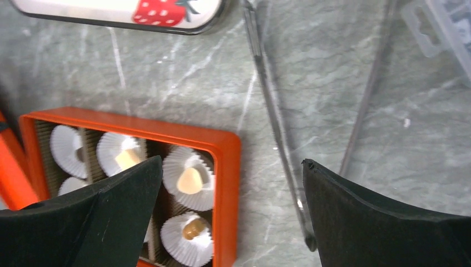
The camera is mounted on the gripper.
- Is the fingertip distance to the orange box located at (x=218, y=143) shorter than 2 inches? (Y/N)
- N.
